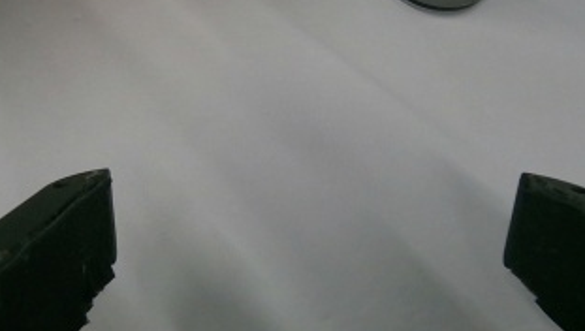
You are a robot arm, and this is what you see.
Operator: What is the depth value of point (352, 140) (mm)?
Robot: 136 millimetres.
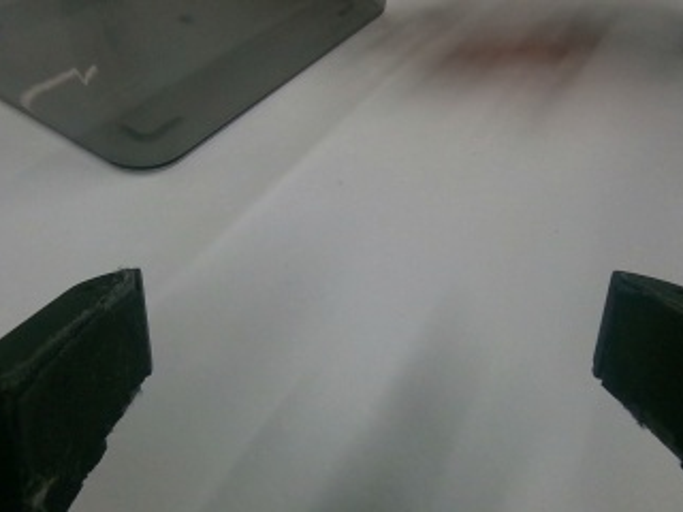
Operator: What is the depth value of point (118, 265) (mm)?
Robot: 168 millimetres.
